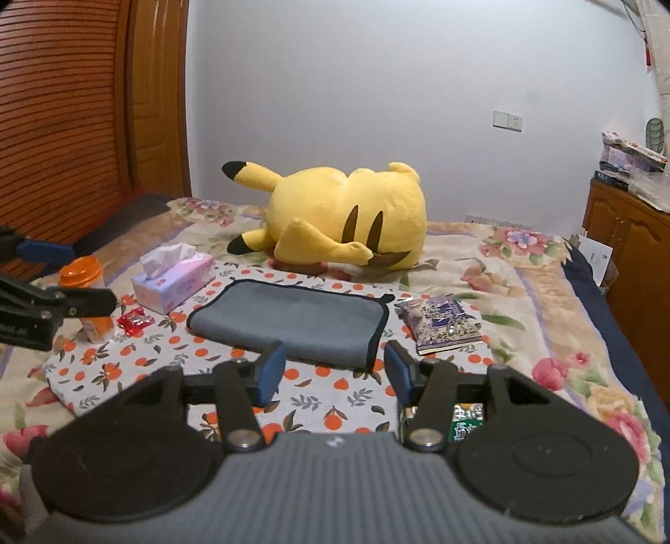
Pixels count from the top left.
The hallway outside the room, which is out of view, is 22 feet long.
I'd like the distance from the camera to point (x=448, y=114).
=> Maybe 1.41 m.
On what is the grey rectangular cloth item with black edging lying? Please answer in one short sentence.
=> It is lying on a white cloth with an orange fruit and leaf pattern.
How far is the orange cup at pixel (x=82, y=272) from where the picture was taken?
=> Estimated at 0.36 m.
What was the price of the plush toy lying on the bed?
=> Cannot be determined from the photo.
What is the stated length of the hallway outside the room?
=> 22 feet
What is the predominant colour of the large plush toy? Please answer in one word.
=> Yellow
